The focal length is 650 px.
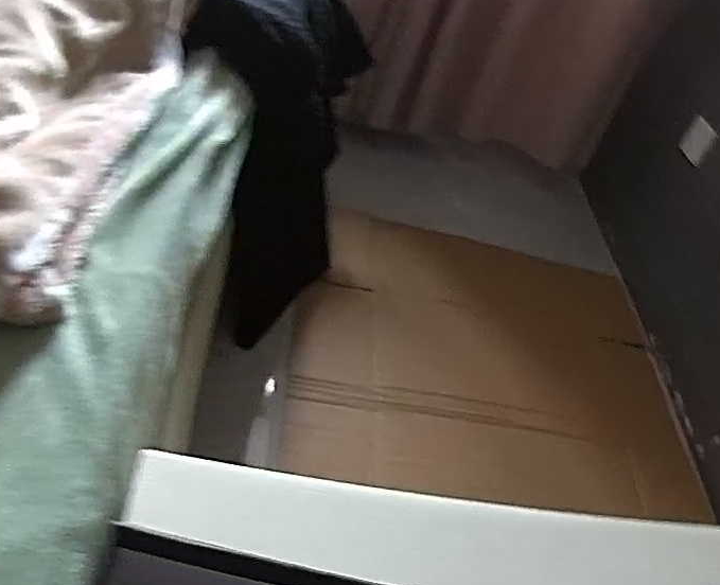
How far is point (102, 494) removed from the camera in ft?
0.882

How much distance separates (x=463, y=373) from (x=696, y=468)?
0.433 m

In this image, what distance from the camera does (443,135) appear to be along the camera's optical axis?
1.596 metres

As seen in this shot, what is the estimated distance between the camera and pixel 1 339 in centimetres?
30.5

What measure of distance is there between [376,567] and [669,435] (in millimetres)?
934

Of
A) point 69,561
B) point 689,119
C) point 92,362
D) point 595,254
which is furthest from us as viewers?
point 595,254

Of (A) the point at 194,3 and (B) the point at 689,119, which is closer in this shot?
(A) the point at 194,3

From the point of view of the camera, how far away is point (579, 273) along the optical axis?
134.2 cm

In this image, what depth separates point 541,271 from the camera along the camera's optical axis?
4.302ft

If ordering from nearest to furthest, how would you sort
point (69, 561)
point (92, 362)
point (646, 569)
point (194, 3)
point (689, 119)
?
point (69, 561) < point (646, 569) < point (92, 362) < point (194, 3) < point (689, 119)

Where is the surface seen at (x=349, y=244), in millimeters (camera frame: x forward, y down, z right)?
(1226, -90, -21)

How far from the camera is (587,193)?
64.15 inches

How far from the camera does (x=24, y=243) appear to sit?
12.11 inches

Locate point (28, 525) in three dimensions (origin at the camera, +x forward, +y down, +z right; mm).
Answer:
(237, 87, -144)

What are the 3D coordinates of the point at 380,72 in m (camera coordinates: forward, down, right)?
(1.457, -0.511, 0.028)

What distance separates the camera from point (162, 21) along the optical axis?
0.552m

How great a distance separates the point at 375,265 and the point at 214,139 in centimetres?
67.1

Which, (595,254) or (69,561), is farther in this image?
(595,254)

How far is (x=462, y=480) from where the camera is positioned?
2.815 feet

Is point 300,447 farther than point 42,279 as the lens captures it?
Yes

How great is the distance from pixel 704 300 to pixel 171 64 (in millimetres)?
959

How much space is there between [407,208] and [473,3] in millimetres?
496

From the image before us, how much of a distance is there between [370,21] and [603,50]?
0.533 meters
